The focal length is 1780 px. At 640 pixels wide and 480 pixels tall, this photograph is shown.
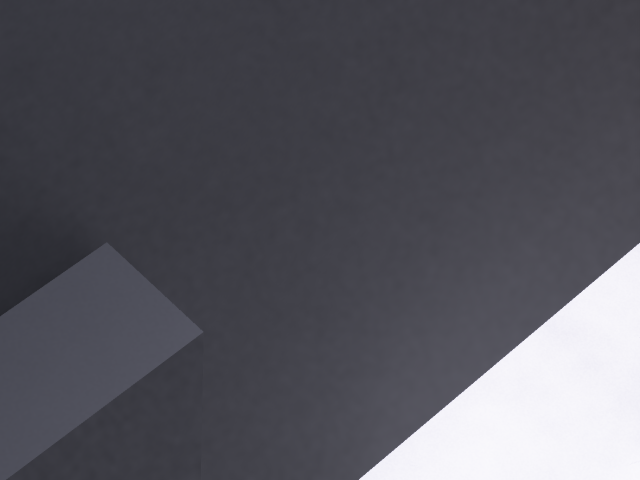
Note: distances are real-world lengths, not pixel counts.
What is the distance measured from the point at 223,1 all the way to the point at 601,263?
0.900ft

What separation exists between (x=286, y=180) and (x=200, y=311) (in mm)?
33

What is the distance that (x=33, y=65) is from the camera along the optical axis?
263mm

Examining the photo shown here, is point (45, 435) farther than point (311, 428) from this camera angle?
No

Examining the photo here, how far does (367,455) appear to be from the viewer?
0.49 meters

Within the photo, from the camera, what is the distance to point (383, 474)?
60.4cm

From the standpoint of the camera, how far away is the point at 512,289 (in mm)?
494

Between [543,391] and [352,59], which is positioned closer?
[352,59]

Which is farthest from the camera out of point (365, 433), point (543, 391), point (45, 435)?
point (543, 391)

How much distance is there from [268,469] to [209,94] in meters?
0.16

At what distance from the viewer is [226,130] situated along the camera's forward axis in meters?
0.32

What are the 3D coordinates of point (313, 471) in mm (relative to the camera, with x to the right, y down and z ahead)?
(-2, 61, 469)

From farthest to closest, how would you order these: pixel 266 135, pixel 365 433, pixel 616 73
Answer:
pixel 365 433 → pixel 616 73 → pixel 266 135

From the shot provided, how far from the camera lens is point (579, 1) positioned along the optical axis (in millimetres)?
399

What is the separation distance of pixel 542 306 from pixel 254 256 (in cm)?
18.4

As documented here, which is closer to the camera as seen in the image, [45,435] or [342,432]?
[45,435]

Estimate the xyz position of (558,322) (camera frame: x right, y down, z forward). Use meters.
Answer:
(0.086, 0.030, 0.646)

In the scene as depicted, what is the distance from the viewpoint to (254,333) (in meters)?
0.38

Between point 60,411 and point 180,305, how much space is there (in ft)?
0.21

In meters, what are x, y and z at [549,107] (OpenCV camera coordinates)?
(0.055, -0.032, 0.427)

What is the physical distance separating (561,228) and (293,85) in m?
0.18

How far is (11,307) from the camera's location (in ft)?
0.99

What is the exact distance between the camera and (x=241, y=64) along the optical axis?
307 millimetres
